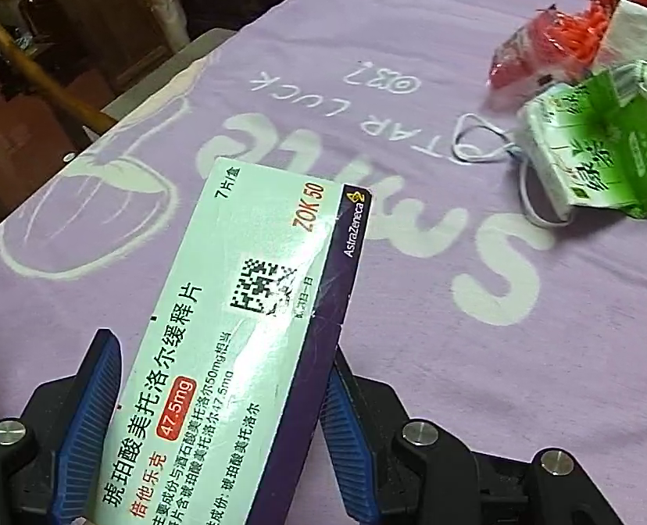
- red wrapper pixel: (x=543, y=48)
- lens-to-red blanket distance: not in view
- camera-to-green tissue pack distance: 25.2 cm
